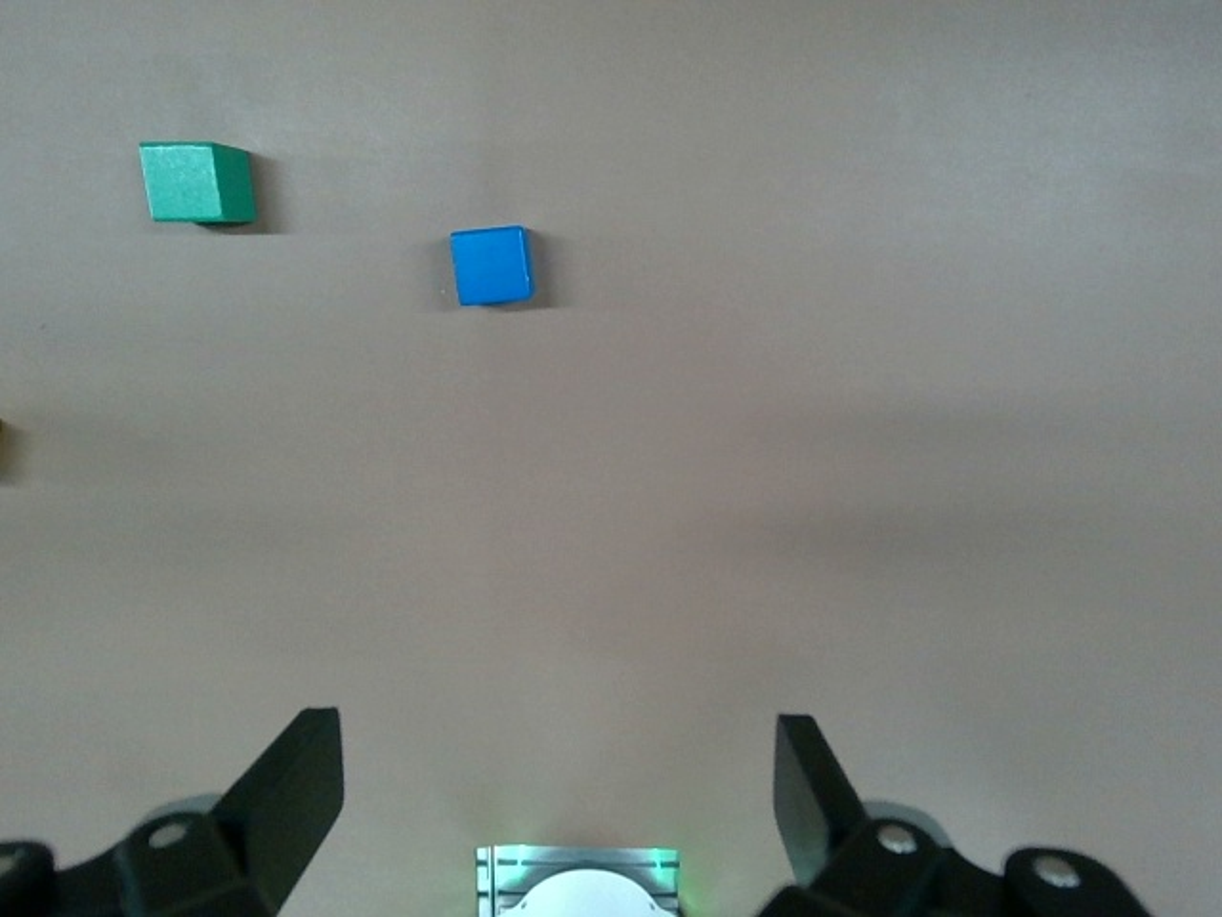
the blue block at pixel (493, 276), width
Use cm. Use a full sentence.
A grasp on the blue block at pixel (493, 276) requires a jaw opening of about 5 cm.
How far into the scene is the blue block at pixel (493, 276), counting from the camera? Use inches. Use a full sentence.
The z-distance from the camera to the blue block at pixel (493, 276) is 20 in.
